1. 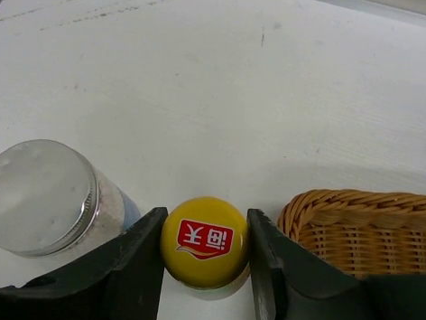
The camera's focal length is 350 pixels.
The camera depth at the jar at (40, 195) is 17.0 centimeters.
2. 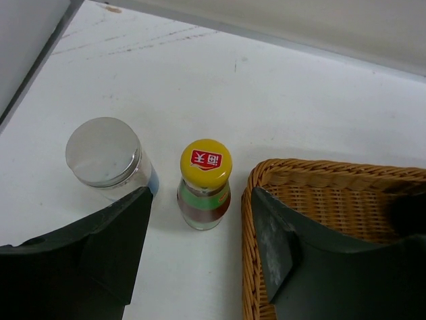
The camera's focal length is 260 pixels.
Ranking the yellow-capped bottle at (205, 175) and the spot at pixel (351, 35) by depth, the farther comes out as the spot at pixel (351, 35).
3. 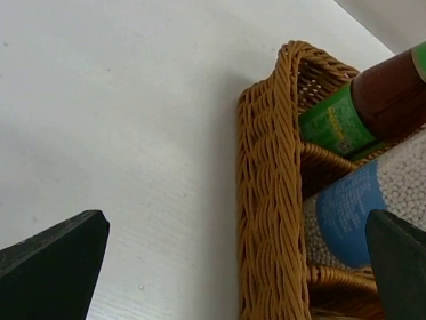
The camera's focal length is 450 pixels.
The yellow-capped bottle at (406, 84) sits 26.2 centimeters from the camera.
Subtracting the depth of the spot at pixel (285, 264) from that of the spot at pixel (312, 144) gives 5.5 centimeters.
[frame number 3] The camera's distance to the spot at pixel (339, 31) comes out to 53.0 centimeters.
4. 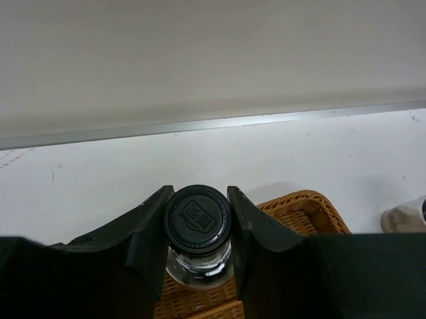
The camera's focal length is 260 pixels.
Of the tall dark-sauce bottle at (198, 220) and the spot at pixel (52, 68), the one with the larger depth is the spot at pixel (52, 68).
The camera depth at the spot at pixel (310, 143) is 48.3 centimeters.
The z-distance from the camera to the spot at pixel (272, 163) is 46.7 centimeters.
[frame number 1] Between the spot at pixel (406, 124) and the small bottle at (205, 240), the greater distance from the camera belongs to the spot at pixel (406, 124).
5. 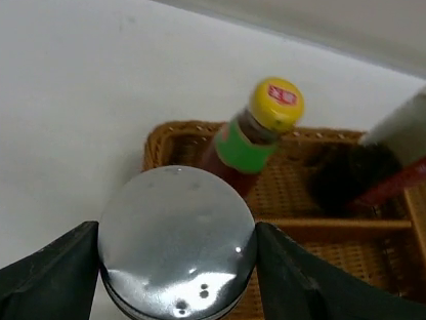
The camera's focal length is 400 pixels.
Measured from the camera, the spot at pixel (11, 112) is 40.7 centimeters away.
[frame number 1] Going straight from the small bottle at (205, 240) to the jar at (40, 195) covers 9.7 centimeters.
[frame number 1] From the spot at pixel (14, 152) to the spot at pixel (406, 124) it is 33.4 centimeters.
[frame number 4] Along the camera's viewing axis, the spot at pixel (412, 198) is 43.8 centimeters out.
